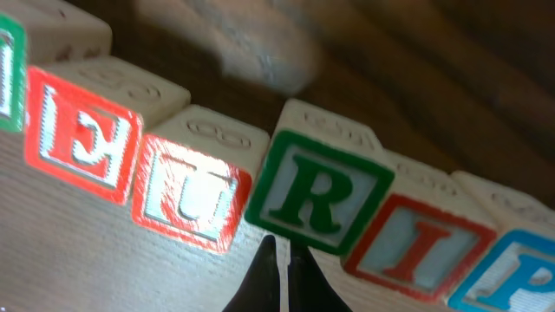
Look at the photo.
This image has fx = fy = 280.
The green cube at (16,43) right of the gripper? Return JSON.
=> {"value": false}
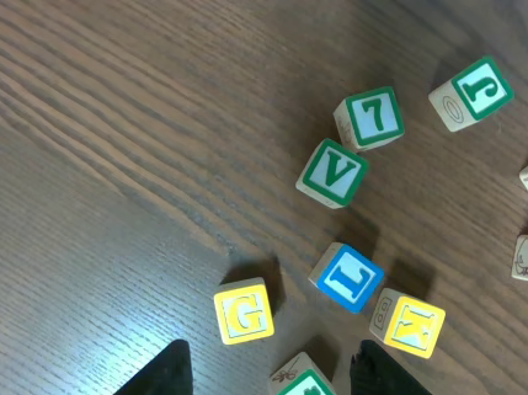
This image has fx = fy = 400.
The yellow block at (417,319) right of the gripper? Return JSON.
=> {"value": true}
